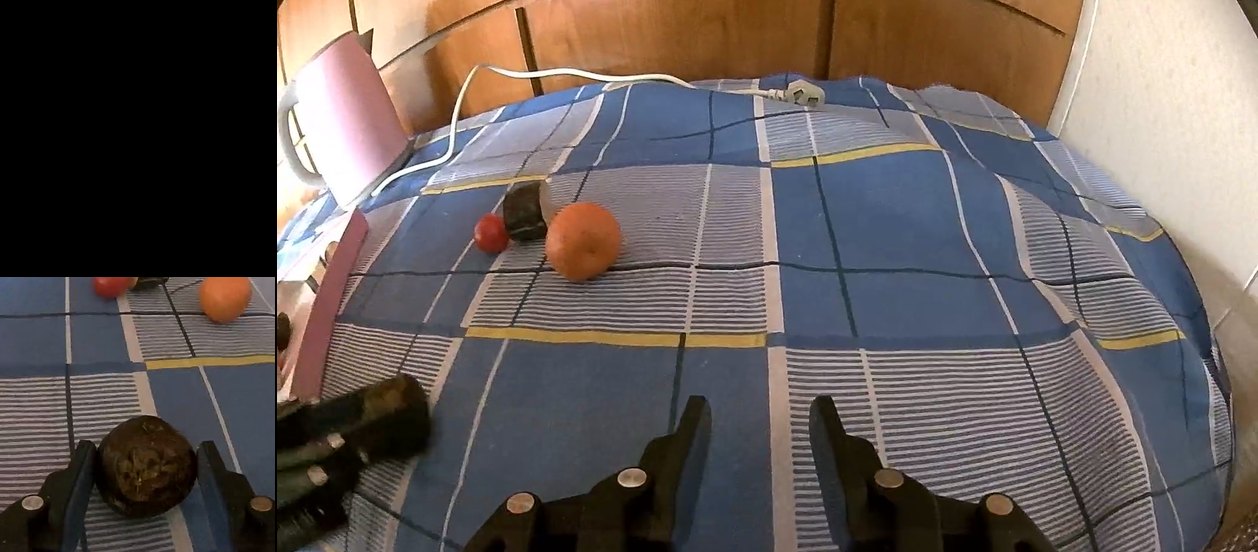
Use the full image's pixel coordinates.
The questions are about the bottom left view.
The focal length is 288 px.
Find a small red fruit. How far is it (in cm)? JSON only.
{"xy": [109, 279], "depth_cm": 18.8}
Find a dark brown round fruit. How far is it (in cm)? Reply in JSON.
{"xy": [146, 464], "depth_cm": 10.0}
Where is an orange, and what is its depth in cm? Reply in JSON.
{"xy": [225, 294], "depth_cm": 18.3}
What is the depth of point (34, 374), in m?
0.149
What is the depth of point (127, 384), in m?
0.156
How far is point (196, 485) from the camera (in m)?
0.125
